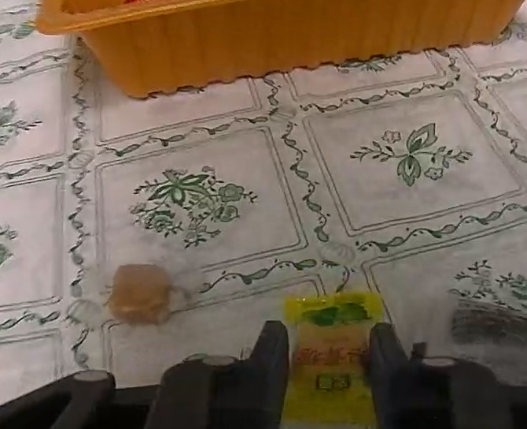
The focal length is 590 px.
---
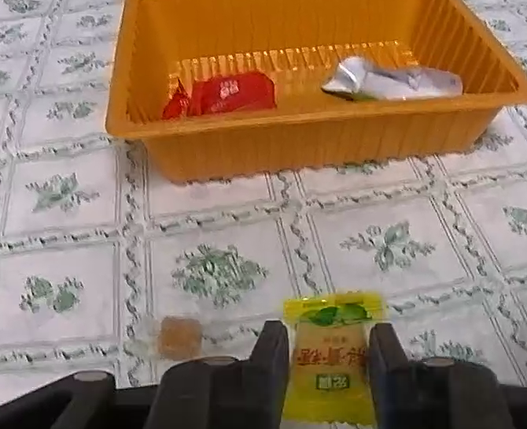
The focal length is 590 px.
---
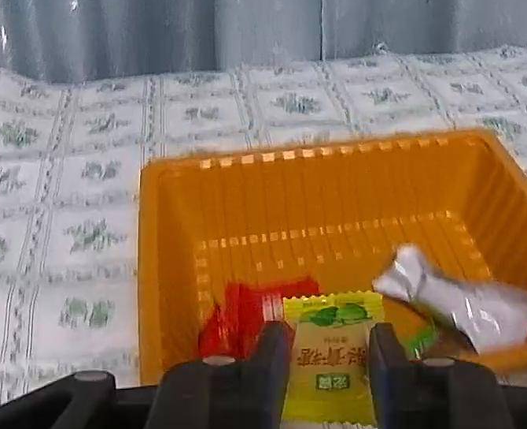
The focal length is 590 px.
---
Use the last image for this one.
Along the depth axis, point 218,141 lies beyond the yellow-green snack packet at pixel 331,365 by 41.3cm.
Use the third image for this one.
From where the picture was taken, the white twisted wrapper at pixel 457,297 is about 36.3cm away.
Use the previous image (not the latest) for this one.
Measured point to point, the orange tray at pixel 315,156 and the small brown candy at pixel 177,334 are 15.2cm apart.
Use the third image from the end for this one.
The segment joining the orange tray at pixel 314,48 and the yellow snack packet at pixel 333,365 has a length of 18.9cm.
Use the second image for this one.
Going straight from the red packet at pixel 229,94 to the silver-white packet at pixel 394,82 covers 12.2cm.
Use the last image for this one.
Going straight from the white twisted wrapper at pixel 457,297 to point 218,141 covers 29.0cm.
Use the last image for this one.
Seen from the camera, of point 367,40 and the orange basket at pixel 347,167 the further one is point 367,40.
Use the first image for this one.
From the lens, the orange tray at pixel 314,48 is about 28.9cm away.
